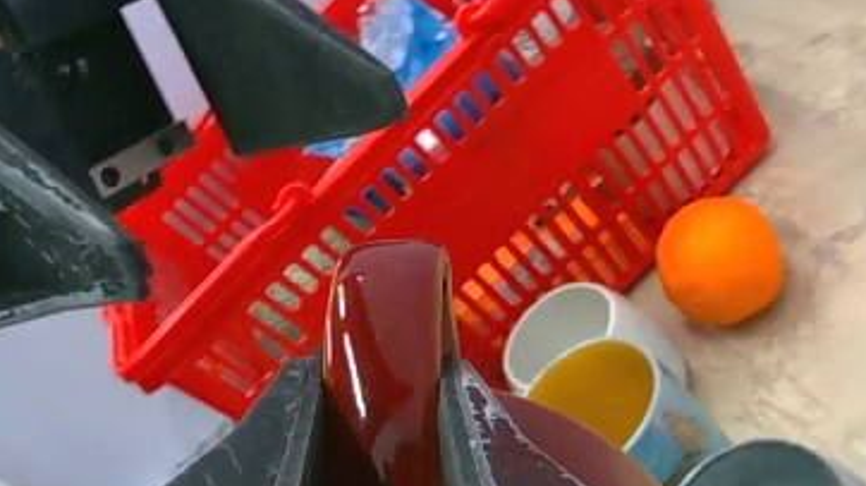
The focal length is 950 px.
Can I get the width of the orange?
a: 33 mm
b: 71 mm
b
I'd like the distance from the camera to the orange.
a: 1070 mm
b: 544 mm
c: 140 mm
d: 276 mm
b
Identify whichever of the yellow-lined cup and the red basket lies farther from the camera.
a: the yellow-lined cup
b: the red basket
b
